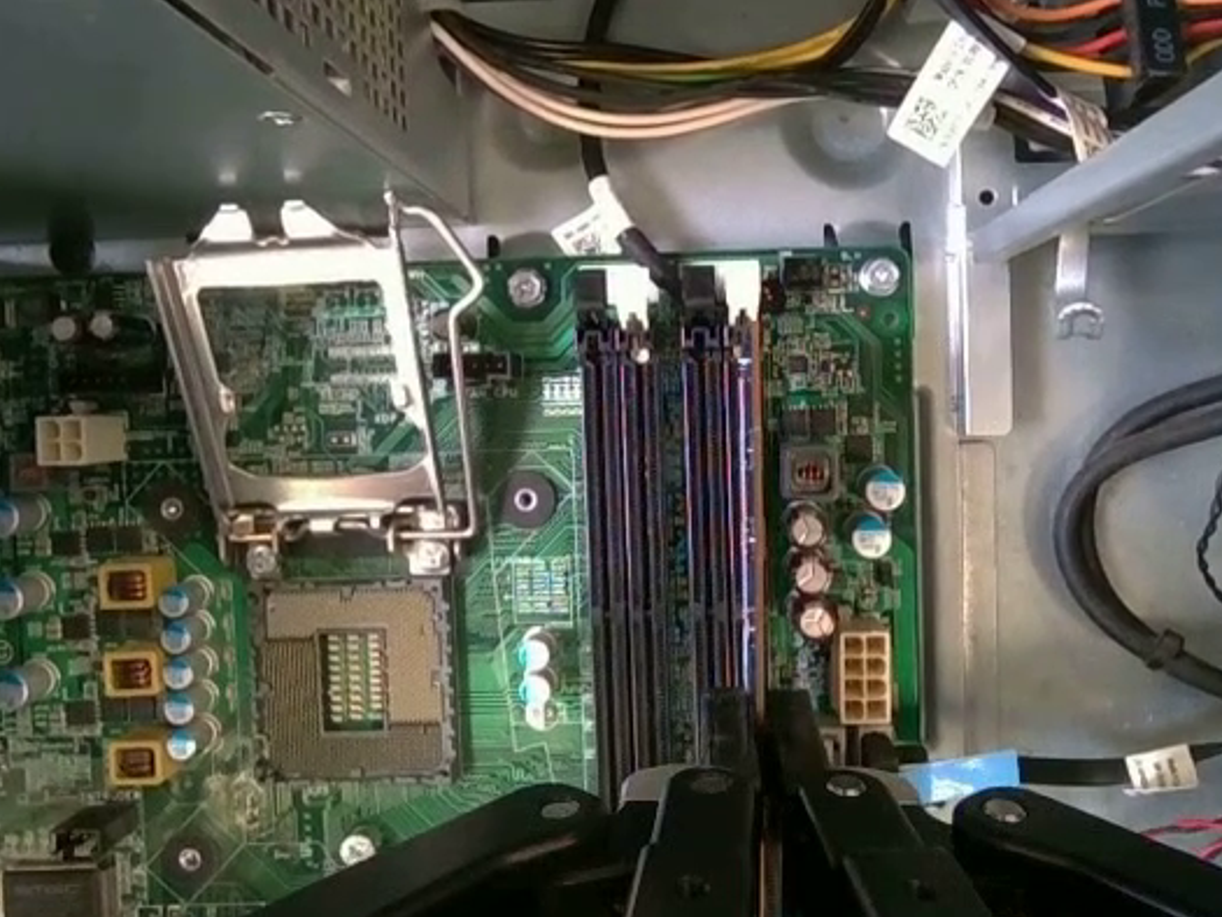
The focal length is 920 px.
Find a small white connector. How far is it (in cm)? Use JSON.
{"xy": [860, 683], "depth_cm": 18.1}
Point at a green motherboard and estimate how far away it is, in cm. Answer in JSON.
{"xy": [508, 634], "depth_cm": 19.2}
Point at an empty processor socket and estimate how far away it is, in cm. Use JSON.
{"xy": [359, 669], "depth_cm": 19.1}
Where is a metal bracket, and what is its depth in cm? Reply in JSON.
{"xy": [1183, 124], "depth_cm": 10.4}
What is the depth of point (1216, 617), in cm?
20.2
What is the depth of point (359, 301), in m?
0.19
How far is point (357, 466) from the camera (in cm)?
19.1
